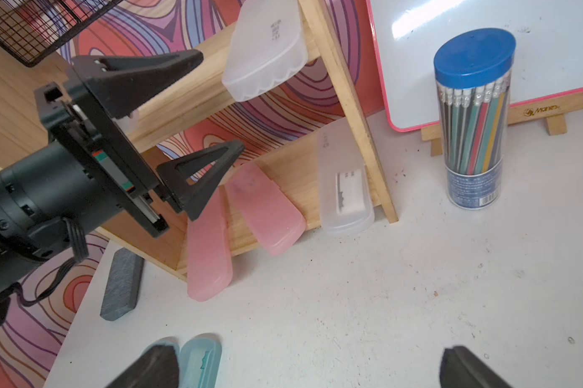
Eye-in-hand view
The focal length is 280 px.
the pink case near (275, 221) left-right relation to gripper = left
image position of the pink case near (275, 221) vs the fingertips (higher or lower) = higher
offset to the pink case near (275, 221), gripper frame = left: 6.3 cm; down: 13.3 cm; forward: 31.9 cm
